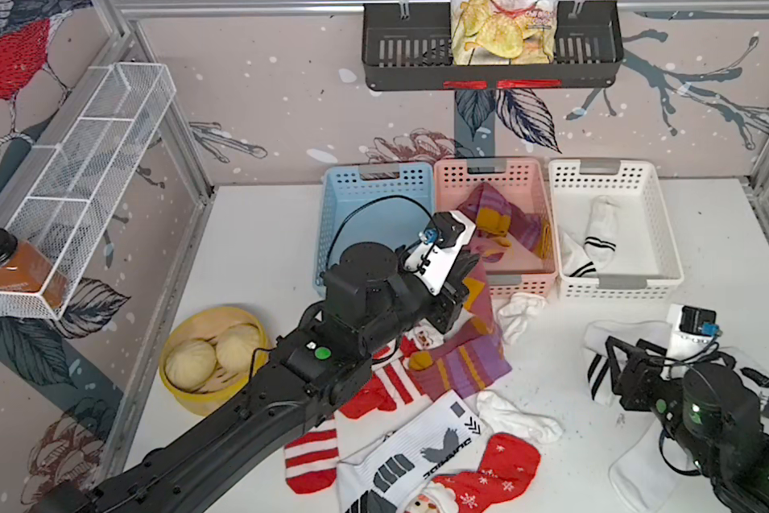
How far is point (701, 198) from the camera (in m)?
1.216
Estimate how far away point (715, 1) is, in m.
0.955
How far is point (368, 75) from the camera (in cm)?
91.7
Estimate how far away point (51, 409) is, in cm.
83.2
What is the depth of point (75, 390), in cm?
87.5
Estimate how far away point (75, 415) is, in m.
0.867
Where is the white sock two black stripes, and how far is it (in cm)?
(601, 240), 110.3 cm
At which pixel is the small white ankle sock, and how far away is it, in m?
(496, 414), 0.889 m
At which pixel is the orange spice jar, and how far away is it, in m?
(3, 263), 0.605 m
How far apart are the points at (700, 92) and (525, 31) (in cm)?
46.1
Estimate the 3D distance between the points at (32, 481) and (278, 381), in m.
0.501
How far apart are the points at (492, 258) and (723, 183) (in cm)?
53.1
